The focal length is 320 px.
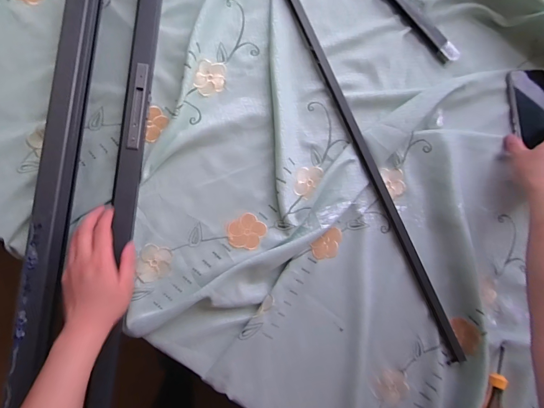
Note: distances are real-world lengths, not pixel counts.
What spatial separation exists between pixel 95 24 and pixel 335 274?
22.12 inches

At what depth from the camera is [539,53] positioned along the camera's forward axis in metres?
0.61

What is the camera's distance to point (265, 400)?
495 millimetres

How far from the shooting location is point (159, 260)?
497mm

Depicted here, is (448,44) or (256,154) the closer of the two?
(256,154)

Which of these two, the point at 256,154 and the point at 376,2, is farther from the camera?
the point at 376,2

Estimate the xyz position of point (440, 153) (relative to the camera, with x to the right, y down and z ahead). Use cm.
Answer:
(28.9, -8.6, 54.8)

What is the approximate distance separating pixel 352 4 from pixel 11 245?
27.27 inches

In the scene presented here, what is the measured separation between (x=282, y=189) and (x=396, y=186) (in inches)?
8.13

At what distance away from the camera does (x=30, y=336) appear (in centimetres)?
43.5

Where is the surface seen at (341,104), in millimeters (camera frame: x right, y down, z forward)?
(118, -167, 540)

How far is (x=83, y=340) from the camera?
0.37m

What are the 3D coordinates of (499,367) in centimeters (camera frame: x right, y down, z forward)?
(38.6, 27.9, 53.6)

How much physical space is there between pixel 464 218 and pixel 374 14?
0.39 m

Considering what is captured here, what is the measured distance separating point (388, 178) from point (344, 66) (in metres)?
0.21

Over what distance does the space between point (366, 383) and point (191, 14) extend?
2.264ft

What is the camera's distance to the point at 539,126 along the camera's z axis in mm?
588

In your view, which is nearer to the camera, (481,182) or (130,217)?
(130,217)

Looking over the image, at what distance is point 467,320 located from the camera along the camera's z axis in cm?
52.9

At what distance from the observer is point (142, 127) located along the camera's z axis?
1.663ft

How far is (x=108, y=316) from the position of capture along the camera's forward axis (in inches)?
15.79
